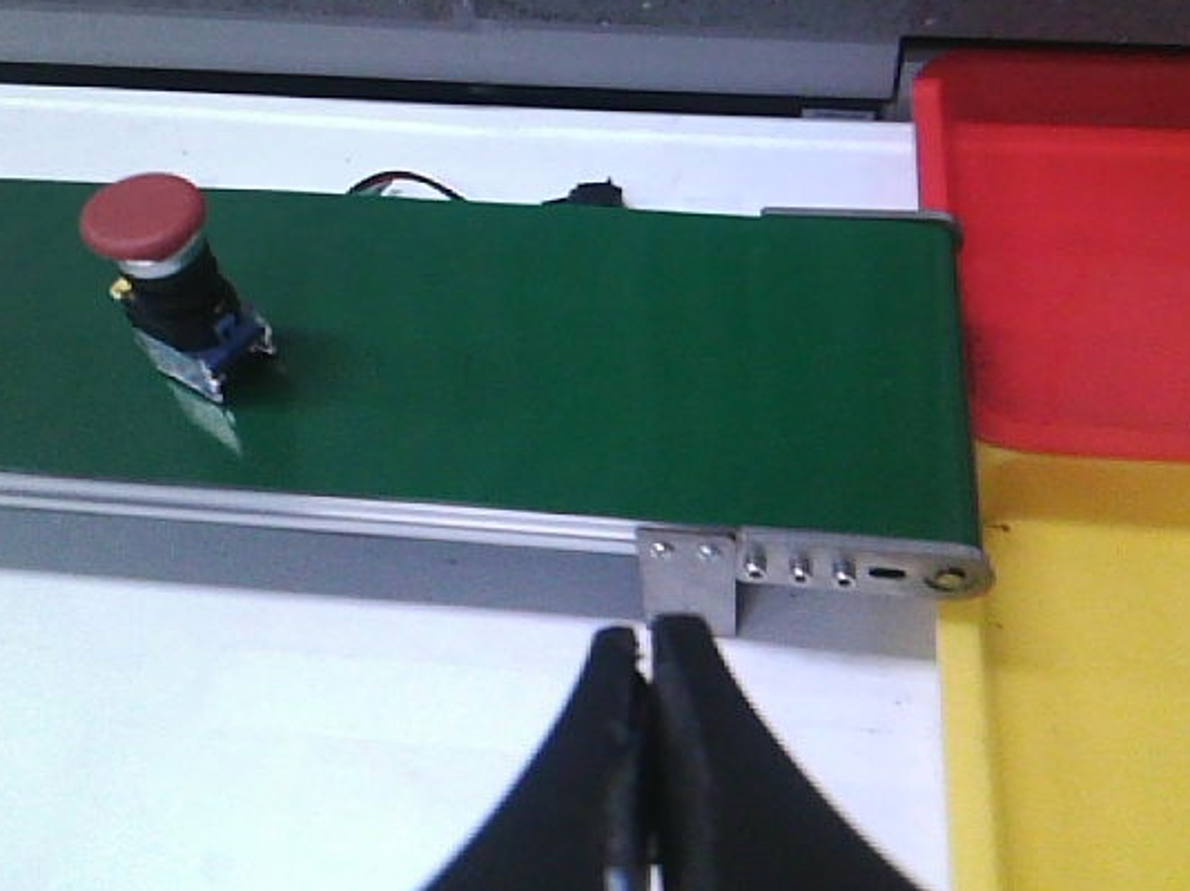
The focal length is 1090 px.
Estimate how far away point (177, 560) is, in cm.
43.8
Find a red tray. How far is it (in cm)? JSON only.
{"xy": [1153, 206], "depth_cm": 52.8}
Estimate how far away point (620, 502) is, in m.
0.361
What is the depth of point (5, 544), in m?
0.448
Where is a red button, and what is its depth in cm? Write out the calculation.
Position in the image: (143, 217)
Endpoints: (81, 217), (203, 217)
Size in pixels = 203 - 81 = 122 px
True size: about 3.8 cm
Distance = focal length * true size / size in pixels = 1090 * 3.8 / 122 = 34.0 cm
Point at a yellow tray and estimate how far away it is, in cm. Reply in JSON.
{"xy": [1153, 673], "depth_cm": 38.2}
